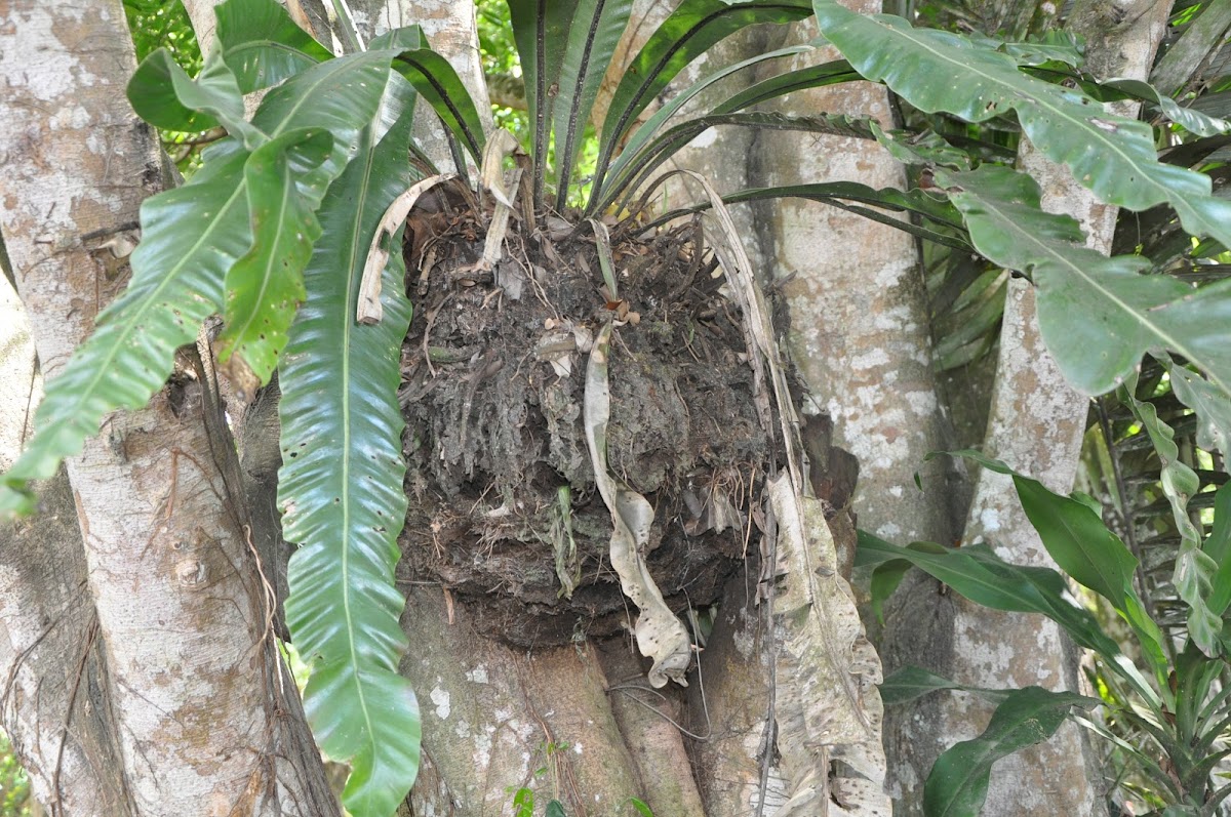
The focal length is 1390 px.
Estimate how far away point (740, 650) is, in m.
1.58
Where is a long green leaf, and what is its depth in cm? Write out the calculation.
Position in the image: (863, 197)
Opposite edges: (653, 219), (959, 216)
Size in the image = √((959 − 653)² + (219 − 216)²) = 306 px
Real size ≈ 31.2 cm
Distance = focal length × real size ÷ size in the image = 1390 × 31.2 ÷ 306 = 141.7 cm
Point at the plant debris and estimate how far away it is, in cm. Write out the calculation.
Position in the image: (535, 436)
Opposite edges: (517, 214), (605, 635)
Size in the image = √((605 − 517)² + (635 − 214)²) = 430 px
Real size ≈ 43.1 cm
Distance = focal length × real size ÷ size in the image = 1390 × 43.1 ÷ 430 = 139.3 cm
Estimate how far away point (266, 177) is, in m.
1.01
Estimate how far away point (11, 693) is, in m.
1.44
